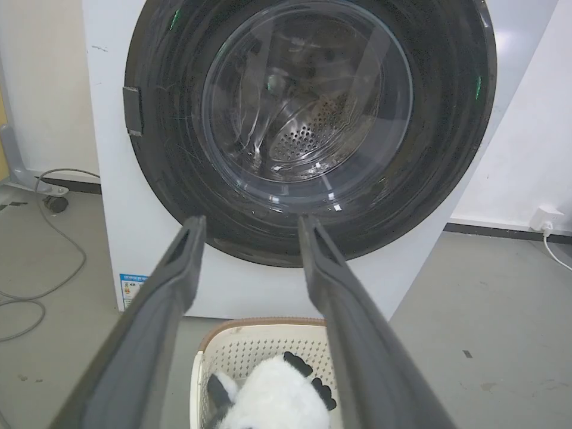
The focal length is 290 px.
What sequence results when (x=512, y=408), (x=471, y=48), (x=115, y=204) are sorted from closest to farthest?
(x=471, y=48), (x=115, y=204), (x=512, y=408)

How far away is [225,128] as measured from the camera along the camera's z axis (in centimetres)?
45.8

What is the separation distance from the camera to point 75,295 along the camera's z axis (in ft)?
2.112

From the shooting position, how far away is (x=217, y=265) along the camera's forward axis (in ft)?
1.822

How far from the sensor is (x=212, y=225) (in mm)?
467

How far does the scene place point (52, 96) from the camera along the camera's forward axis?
822 mm

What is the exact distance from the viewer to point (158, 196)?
0.432 metres

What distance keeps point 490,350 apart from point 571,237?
3.131ft

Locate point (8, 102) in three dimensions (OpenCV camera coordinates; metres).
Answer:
(-0.864, -0.351, 0.797)

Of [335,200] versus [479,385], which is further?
[479,385]

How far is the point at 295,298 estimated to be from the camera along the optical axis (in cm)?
62.8

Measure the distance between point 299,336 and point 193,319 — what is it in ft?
0.842

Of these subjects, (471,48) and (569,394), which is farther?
(569,394)

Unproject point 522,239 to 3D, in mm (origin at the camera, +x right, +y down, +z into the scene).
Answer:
(1009, 106, 1312)

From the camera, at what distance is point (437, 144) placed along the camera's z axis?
1.435ft

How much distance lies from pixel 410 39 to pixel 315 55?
0.403 feet

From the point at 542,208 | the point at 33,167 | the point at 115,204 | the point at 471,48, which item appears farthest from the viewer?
the point at 542,208

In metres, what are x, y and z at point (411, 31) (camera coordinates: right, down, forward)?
(0.158, -0.230, 0.371)

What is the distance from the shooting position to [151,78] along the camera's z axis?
345 mm

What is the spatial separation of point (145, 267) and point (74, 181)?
0.692 metres

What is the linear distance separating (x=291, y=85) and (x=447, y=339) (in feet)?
2.386

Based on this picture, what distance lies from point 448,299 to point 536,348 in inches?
9.03
